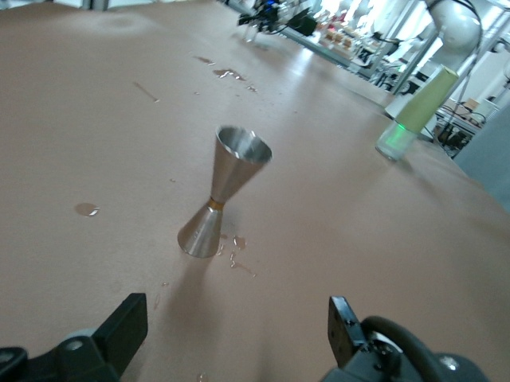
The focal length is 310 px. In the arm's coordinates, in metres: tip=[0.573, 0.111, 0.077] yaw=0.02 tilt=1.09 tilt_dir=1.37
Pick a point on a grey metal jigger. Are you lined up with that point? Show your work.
Grey metal jigger: at (199, 231)
Going straight down, the gripper lands at: (195, 377)
Error right in the image: about -0.022 m
Error up in the image: about 0.114 m
Image right, in the arm's axes = (cos(yaw), sin(yaw)) = (cos(0.02), sin(0.02)) = (1.000, 0.020)
Image up, in the arm's axes = (-sin(yaw), cos(yaw)) = (-0.020, 1.000)
Move = error right * image right + error up * image up = -0.022 * (1.000, 0.020) + 0.114 * (-0.020, 1.000) = (-0.024, 0.114) m
New position = tip + move = (0.573, 0.111) + (-0.024, 0.114) = (0.549, 0.225) m
Distance to move = sqrt((-0.024)^2 + 0.114^2) = 0.116 m
Lined up (within 0.02 m)? 0.116 >= 0.02, so no
